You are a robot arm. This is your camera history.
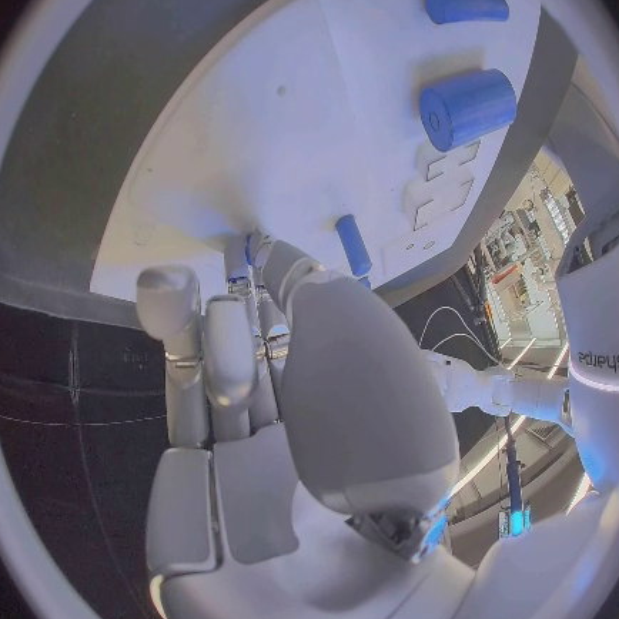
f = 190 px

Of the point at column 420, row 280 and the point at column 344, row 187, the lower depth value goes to the point at column 344, row 187.
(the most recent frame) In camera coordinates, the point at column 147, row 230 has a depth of 9.8 centimeters.
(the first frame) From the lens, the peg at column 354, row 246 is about 13.6 centimeters away.
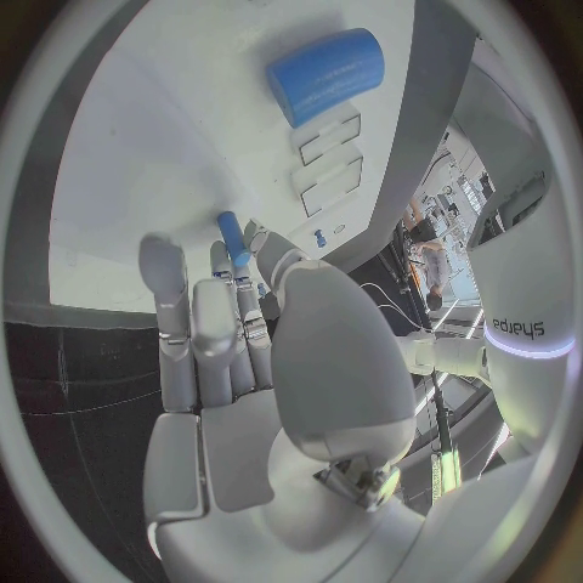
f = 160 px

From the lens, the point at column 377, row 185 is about 20.6 centimeters away.
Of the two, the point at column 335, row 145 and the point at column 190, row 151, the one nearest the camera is the point at column 190, row 151.
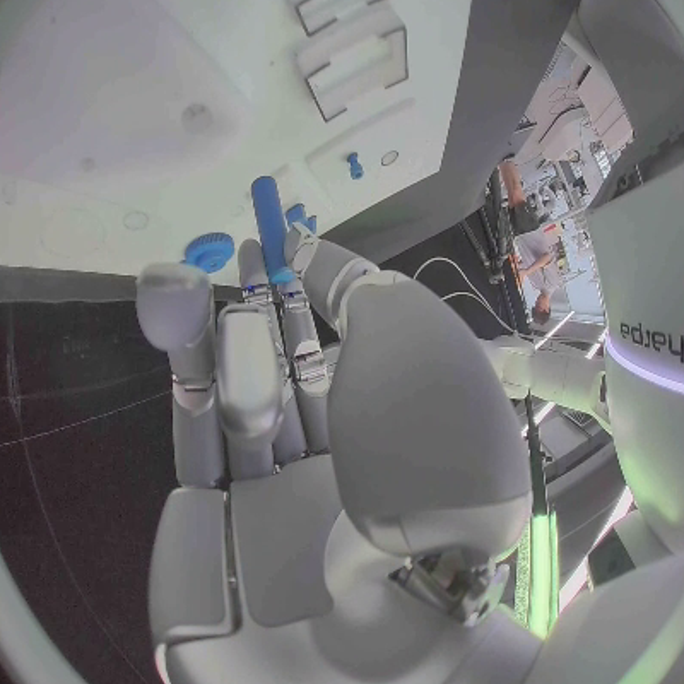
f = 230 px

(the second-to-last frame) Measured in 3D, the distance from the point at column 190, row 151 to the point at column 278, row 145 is 6.5 centimeters.
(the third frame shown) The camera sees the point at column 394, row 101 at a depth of 15.0 centimeters.
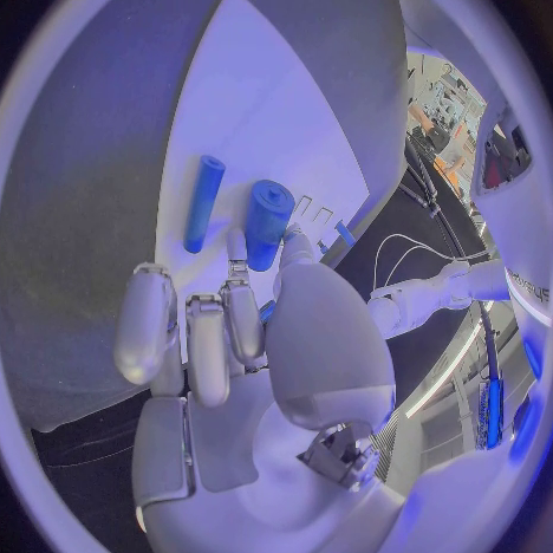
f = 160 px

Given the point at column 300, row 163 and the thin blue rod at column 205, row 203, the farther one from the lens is the point at column 300, row 163.
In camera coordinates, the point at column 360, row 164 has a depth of 19.9 centimeters.
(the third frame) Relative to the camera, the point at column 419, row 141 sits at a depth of 21.2 centimeters.
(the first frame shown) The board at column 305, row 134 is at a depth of 8.9 centimeters.
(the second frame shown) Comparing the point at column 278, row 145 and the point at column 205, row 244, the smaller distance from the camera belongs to the point at column 278, row 145.
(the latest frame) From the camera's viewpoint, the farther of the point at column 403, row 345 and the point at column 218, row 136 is the point at column 403, row 345.
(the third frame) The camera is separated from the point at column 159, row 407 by 59.5 centimeters.
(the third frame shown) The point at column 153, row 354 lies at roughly 61.2 centimeters from the camera.
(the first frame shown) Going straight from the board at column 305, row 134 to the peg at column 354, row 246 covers 7.1 centimeters.
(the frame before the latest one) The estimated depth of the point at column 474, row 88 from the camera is 15.0 centimeters.
